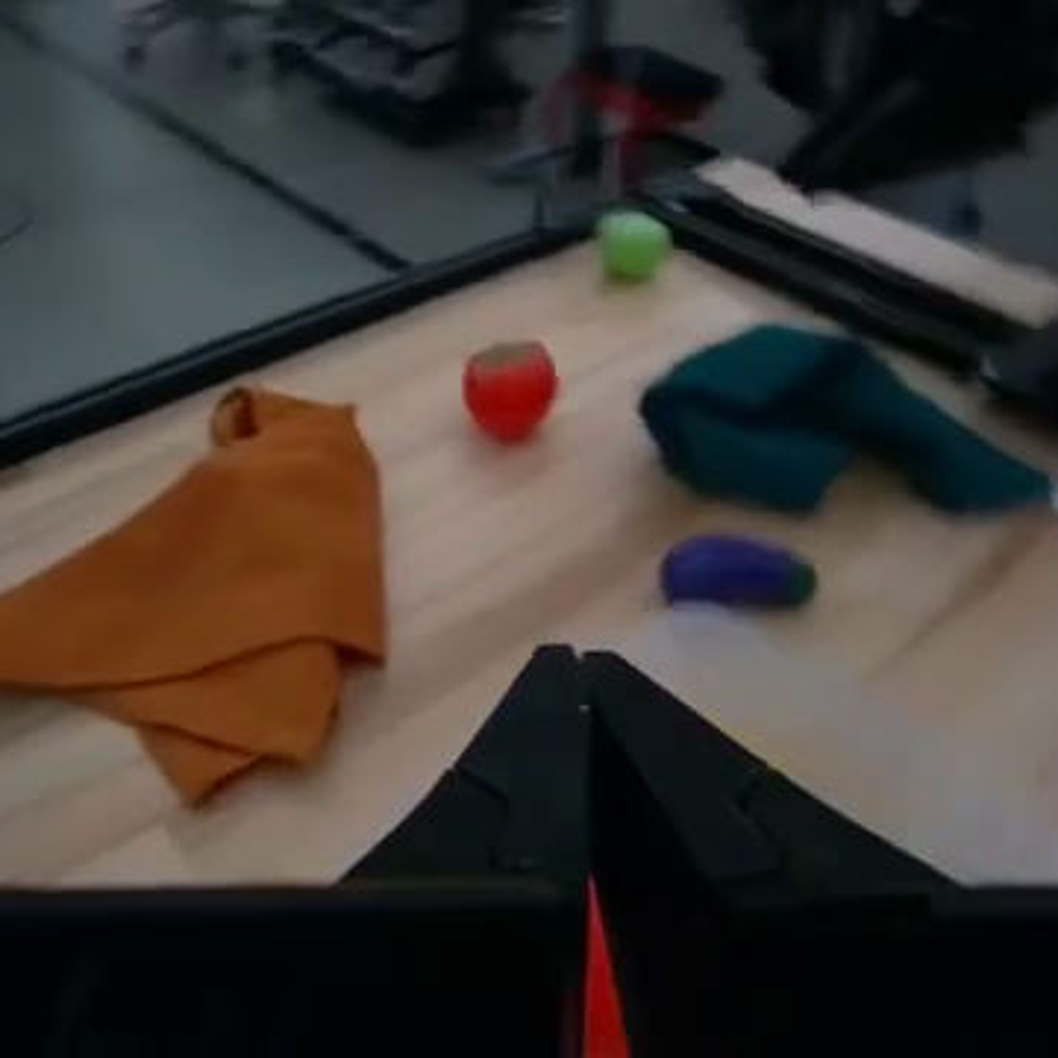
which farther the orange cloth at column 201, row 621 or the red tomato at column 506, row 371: The red tomato
